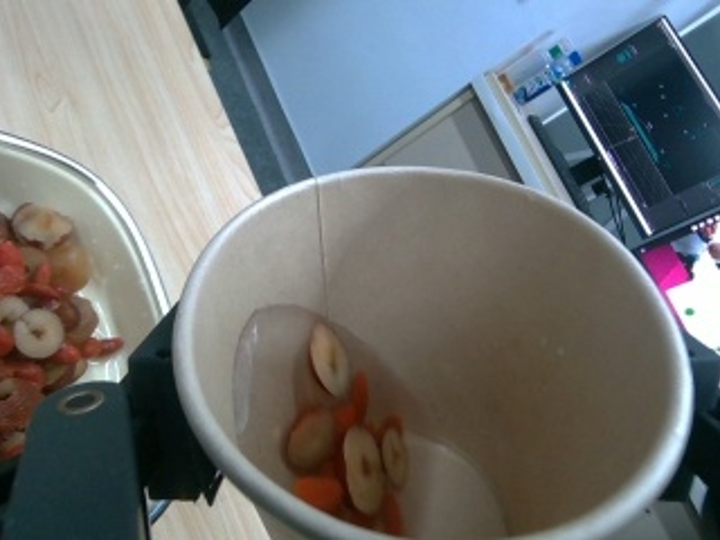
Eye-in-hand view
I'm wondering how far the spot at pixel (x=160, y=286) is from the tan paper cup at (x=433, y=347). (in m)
distance from the tan paper cup at (x=433, y=347) to the spot at pixel (x=160, y=286) is roughly 0.12 m

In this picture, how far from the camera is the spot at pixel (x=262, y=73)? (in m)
Seen from the camera, the spot at pixel (x=262, y=73) lies at a depth of 1.73 m.

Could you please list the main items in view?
The items in view include a paper cup, pieces of food, a light-colored container, a wooden surface, a dark gripper and a monitor.

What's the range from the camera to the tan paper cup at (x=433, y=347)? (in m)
The camera depth at the tan paper cup at (x=433, y=347) is 0.12 m.

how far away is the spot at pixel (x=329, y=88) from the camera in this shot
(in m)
The picture puts the spot at pixel (x=329, y=88) at a depth of 1.61 m.

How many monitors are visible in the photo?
There is one monitor visible.

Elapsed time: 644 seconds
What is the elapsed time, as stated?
The elapsed time is 644 seconds.

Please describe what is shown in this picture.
A dark gripper holds a paper cup containing liquid with orange-red and pale ring-shaped pieces of food, beside a container of similar food on a light wooden surface, with a monitor in the background.

